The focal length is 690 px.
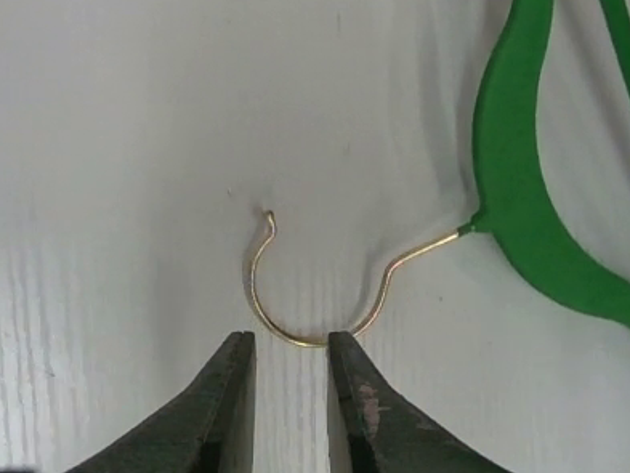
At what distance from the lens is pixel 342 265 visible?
242 mm

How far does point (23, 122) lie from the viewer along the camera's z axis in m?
0.217

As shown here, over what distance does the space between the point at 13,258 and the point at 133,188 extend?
44 mm

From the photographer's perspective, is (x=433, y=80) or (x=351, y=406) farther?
(x=433, y=80)

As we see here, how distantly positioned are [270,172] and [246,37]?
0.046m

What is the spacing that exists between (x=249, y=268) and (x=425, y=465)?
0.525ft

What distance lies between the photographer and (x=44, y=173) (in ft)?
0.716

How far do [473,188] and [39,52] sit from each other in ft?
0.512

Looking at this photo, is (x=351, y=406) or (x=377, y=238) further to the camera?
(x=377, y=238)

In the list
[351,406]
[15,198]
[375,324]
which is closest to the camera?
[351,406]

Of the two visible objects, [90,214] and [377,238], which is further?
[377,238]

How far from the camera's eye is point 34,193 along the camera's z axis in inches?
8.55

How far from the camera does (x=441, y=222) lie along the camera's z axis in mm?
252

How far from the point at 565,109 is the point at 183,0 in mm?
147

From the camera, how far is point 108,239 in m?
0.222

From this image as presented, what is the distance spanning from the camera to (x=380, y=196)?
0.247 meters

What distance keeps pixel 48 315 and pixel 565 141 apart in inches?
7.73

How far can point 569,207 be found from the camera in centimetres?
26.6

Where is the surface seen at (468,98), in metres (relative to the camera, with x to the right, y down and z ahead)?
(0.056, -0.050, 0.257)

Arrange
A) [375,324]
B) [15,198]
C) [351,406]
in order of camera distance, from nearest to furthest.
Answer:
[351,406]
[15,198]
[375,324]

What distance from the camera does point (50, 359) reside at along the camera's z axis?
216 mm

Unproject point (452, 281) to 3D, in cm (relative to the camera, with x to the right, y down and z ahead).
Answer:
(5.0, 1.6, 25.2)

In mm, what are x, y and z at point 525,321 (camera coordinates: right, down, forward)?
(78, 32, 259)
